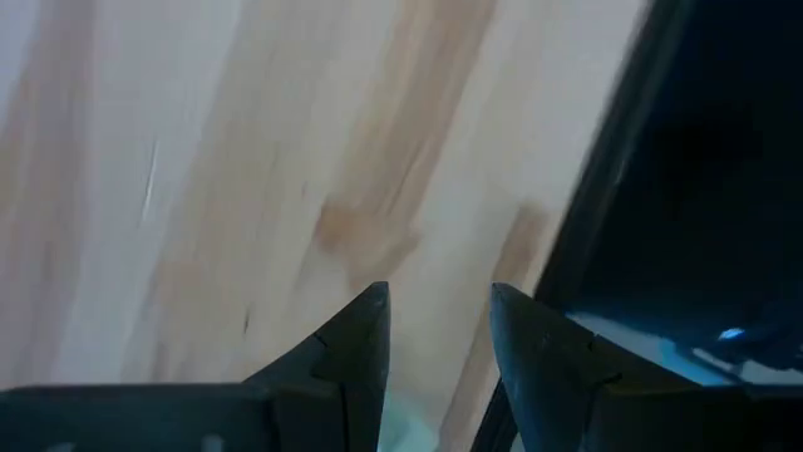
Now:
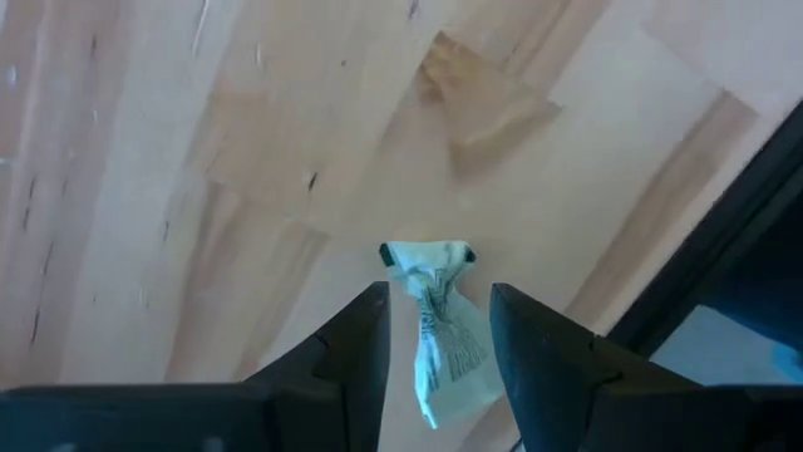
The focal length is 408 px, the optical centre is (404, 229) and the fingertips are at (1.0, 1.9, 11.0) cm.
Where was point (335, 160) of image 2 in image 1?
[262, 302]
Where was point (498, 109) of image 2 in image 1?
[378, 243]
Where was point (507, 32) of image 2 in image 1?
[376, 189]
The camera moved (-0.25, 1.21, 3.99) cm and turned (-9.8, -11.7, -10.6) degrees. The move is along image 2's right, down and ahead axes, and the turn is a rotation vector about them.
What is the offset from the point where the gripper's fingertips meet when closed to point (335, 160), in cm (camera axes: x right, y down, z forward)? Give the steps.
In image 1: (262, 302)
Lens distortion: small
Corrected for the turn = (262, 302) rotated by (9.8, 11.7, 10.6) degrees = (347, 212)
Shift in y = 212 - 160 = 52 px
Pixels from centre = 212 - 229 = -17 px
Depth = (focal length * move down - pixels from centre * move ahead) / shift = (408 * 1.21 - (-17) * 3.99) / 52 = (493.68 - (-67.83)) / 52 = 561.51 / 52 = 10.8 cm
Right of the camera = (x - centre x) * depth / focal length = (335 - 404) * 10.8 / 408 = -1.8 cm
Down from the camera = (y - centre y) * depth / focal length = (160 - 229) * 10.8 / 408 = -1.8 cm
From the fingertips = (right, down, depth) - fingertips = (-1.8, -1.8, 10.8) - (1.0, 1.9, 11.0) = (-2.8, -3.7, -0.2) cm
Is that point where the fingertips would close? no
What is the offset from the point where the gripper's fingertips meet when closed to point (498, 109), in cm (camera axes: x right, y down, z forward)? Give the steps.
In image 1: (378, 243)
Lens distortion: small
Corrected for the turn = (378, 243) rotated by (9.8, 11.7, 10.6) degrees = (466, 176)
Shift in y = 176 - 109 = 67 px
Pixels from centre = 176 - 229 = -53 px
Depth = (focal length * move down - pixels from centre * move ahead) / shift = (408 * 1.21 - (-53) * 3.99) / 67 = (493.68 - (-211.47)) / 67 = 705.15 / 67 = 10.5 cm
Right of the camera = (x - centre x) * depth / focal length = (498 - 404) * 10.5 / 408 = 2.4 cm
Down from the camera = (y - centre y) * depth / focal length = (109 - 229) * 10.5 / 408 = -3.1 cm
From the fingertips = (right, down, depth) - fingertips = (2.4, -3.1, 10.5) - (1.0, 1.9, 11.0) = (1.4, -5.0, -0.5) cm
Is that point where the fingertips would close? no
